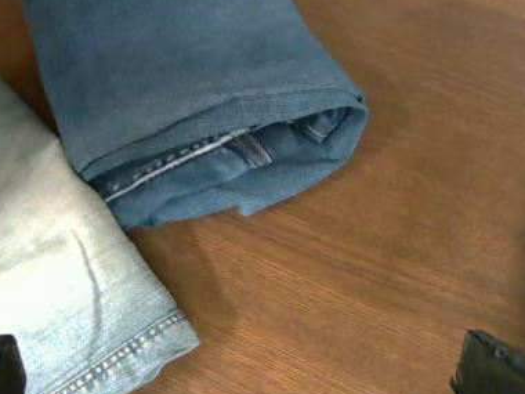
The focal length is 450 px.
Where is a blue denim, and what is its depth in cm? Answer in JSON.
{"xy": [207, 105], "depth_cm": 27.0}
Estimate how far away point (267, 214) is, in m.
0.31
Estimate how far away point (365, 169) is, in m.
0.33
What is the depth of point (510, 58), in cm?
36.2
